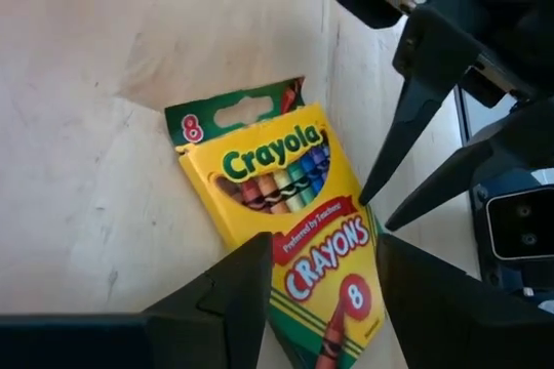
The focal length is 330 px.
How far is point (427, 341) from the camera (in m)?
0.07
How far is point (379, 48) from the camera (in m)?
0.22
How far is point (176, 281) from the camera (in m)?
0.10
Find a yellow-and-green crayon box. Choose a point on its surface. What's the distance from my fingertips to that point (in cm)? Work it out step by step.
Where the fingertips would meet: pixel (325, 246), depth ≈ 11.0 cm
Yellow-and-green crayon box: pixel (267, 168), depth ≈ 12.9 cm
Ahead = object depth - fingertip depth = 12.9 - 11.0 = 1.9 cm
Right of the fingertips ≈ -2.1 cm
Down from the fingertips ≈ -2.7 cm
Distance = √(ahead² + right² + down²) = √(1.9² + (-2.1)² + (-2.7)²) = 3.9 cm
